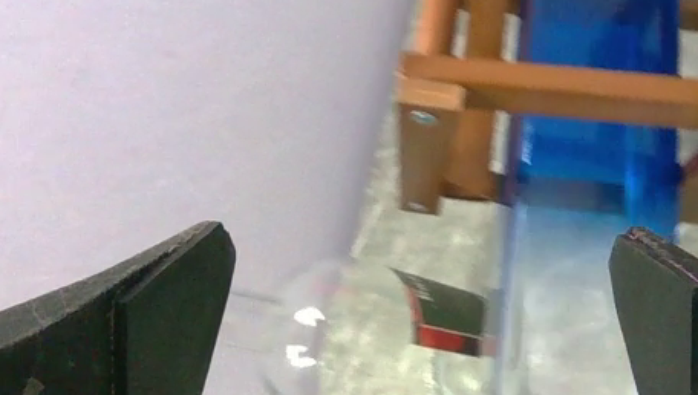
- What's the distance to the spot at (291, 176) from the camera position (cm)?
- 61.3 centimetres
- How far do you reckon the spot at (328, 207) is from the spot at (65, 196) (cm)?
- 22.1 centimetres
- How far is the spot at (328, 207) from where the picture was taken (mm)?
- 634 millimetres
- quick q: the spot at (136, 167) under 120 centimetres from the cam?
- Yes
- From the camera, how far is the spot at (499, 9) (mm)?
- 312 millimetres
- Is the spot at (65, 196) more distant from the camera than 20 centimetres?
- Yes
